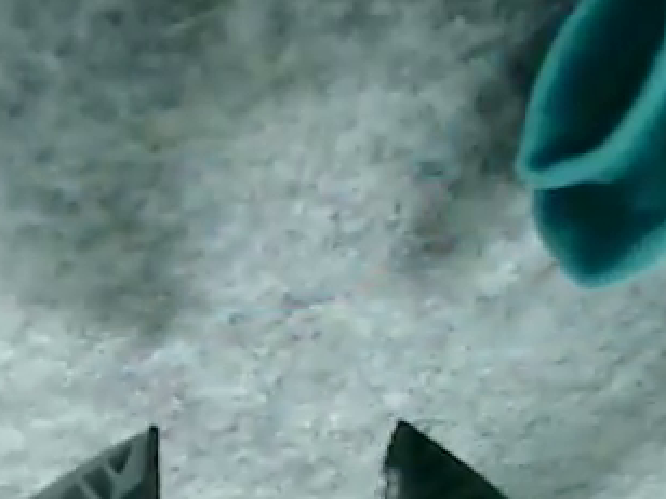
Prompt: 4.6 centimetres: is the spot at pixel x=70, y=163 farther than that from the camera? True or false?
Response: True

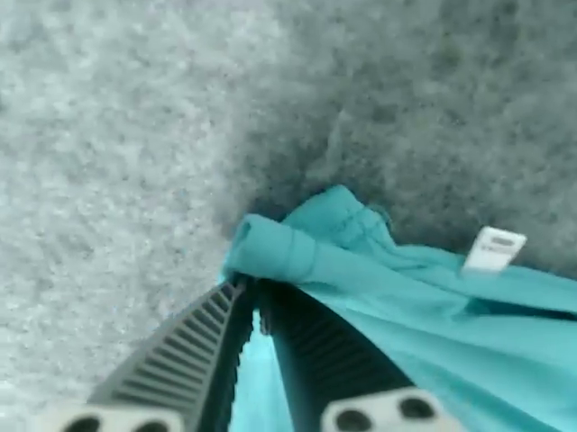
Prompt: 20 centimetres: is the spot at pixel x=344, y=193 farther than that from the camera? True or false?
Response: False

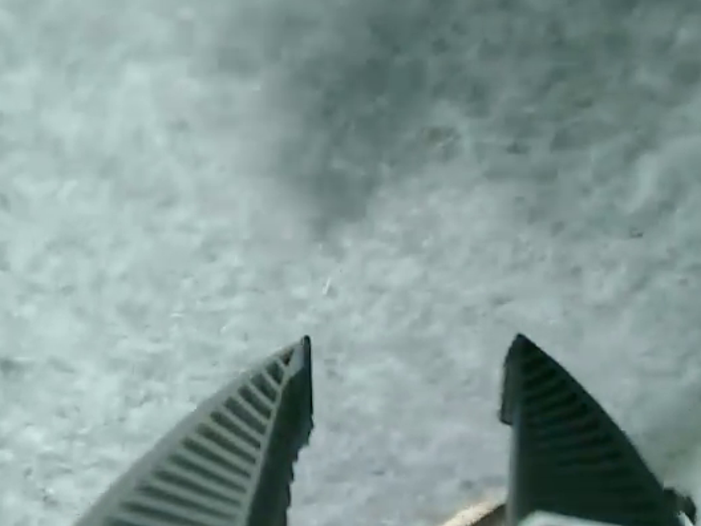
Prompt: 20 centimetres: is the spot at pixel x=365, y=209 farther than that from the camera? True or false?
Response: False

